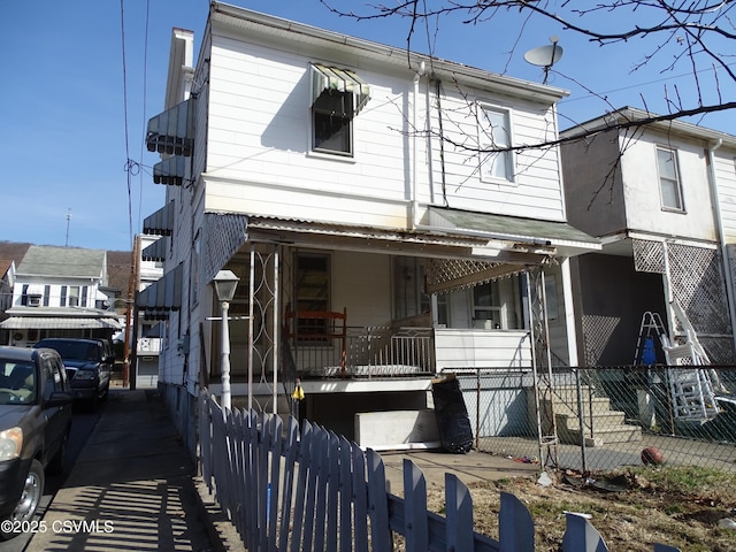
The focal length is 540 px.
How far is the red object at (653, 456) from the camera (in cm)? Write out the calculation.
Opposite edges: (640, 456), (663, 456)
Physical size ~ 31.6 cm
Size in the image = 663 - 640 = 23 px
Distance = focal length * physical size / size in the image = 540 * 31.6 / 23 = 741.9 cm
